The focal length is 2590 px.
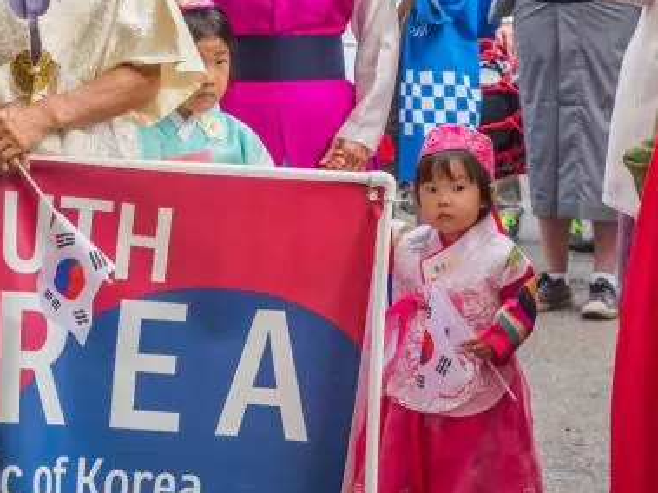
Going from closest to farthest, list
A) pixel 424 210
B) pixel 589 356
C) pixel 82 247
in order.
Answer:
1. pixel 82 247
2. pixel 424 210
3. pixel 589 356

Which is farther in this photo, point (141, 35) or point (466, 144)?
point (466, 144)

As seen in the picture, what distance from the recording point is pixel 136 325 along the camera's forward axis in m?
5.09

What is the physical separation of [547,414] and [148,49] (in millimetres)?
3399

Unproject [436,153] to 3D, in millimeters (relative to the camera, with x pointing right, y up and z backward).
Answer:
(263, 227, -6329)

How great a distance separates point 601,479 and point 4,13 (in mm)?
2975

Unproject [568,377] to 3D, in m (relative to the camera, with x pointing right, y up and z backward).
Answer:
(0.81, -0.44, -8.87)

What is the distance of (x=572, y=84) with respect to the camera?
395 inches

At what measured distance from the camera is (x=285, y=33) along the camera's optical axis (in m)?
6.15

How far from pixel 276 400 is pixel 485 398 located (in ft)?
3.74

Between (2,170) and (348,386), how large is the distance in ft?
2.64

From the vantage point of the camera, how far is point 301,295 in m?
5.11

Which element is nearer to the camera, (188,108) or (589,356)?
(188,108)

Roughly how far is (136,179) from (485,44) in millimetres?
6659

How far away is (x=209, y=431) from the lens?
512 cm

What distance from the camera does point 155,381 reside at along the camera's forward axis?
201 inches

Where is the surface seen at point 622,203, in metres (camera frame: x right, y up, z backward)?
(0.78, 0.11, -6.88)

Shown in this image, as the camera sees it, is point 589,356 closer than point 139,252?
No

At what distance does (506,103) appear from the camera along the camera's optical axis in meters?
11.4

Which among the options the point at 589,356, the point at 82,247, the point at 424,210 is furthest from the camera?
the point at 589,356

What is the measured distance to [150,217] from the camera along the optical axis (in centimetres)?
508

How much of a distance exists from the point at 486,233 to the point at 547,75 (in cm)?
384

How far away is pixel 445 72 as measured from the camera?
8992mm
